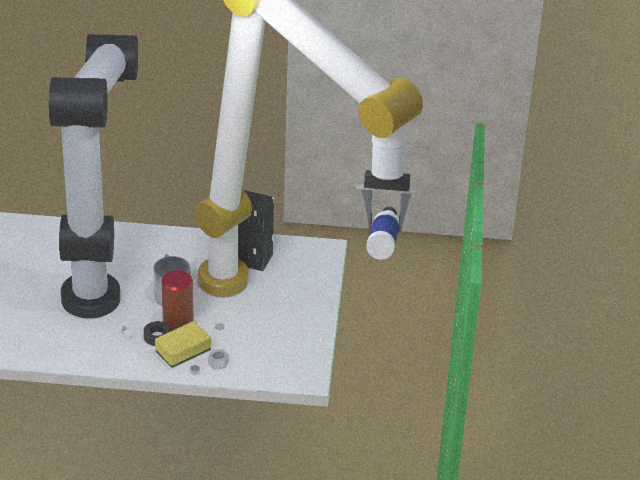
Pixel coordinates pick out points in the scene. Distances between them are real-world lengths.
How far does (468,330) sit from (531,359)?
147.2 centimetres

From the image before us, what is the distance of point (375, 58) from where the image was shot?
486.8 centimetres

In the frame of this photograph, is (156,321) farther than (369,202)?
Yes

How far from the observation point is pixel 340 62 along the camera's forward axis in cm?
324.6

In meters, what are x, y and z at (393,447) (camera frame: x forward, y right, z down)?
(4.536, 0.193, 0.545)

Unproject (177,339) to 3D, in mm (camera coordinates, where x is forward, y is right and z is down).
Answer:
(3613, -298, 208)

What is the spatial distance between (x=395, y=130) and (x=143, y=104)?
2.611 metres

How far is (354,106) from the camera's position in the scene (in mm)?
4976

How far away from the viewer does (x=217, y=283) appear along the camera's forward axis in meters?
3.762

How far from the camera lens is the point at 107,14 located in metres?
6.169

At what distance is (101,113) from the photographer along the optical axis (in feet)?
11.153

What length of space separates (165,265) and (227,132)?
40.5cm

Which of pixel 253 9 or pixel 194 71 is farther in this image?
pixel 194 71

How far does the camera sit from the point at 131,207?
5.299 meters

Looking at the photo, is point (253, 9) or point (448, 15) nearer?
point (253, 9)

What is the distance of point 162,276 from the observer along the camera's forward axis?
3.778m

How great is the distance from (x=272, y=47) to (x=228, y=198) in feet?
8.128
